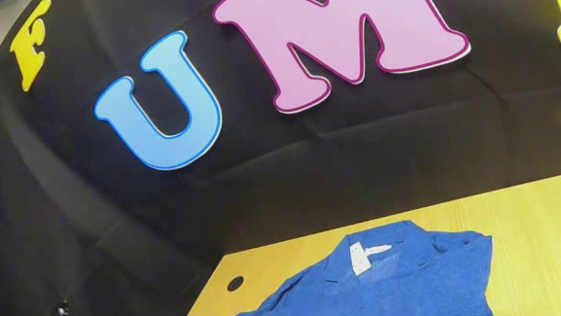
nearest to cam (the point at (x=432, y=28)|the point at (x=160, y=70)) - The point at (x=432, y=28).
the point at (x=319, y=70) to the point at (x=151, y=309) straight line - 124.2 cm.
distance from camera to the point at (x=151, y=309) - 113.2 cm.
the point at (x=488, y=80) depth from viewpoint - 42.9 cm.
